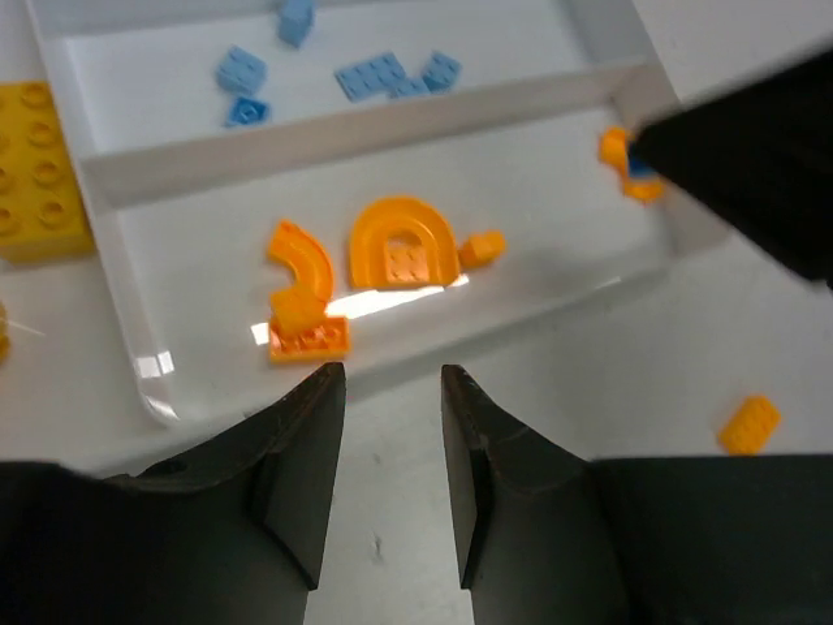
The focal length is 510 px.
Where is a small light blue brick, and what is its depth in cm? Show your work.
Position in the image: (440, 72)
Endpoints: (425, 67), (454, 81)
Apparent size = sqrt((454 - 425)^2 + (81 - 67)^2) = 32 px
True size ≈ 1.6 cm
Depth = focal length * true size / apparent size = 510 * 1.6 / 32 = 25.5 cm
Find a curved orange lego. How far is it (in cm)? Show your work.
Position in the image: (383, 263)
Endpoints: (350, 242), (454, 242)
Apparent size = 454 - 350 = 104 px
True size ≈ 4.6 cm
Depth = focal length * true size / apparent size = 510 * 4.6 / 104 = 22.6 cm
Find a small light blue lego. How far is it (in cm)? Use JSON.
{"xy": [371, 77], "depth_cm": 24.2}
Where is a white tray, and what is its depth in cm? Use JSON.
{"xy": [186, 194], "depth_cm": 21.2}
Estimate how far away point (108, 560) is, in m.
0.043
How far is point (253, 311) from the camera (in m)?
0.209
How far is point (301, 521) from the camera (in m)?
0.096
